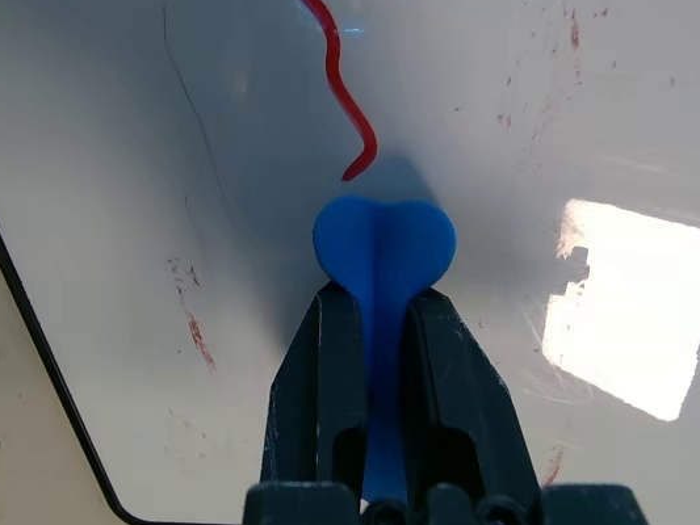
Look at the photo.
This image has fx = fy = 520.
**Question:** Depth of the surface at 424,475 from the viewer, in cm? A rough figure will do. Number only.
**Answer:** 9

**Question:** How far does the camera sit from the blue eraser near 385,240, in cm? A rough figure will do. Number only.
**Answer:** 11

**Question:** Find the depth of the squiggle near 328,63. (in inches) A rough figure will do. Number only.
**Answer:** 4

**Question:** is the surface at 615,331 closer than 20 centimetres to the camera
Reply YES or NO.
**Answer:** YES.

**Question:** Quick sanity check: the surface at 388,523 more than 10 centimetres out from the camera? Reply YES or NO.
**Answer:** NO.

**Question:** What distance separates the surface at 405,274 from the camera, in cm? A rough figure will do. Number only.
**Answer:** 11

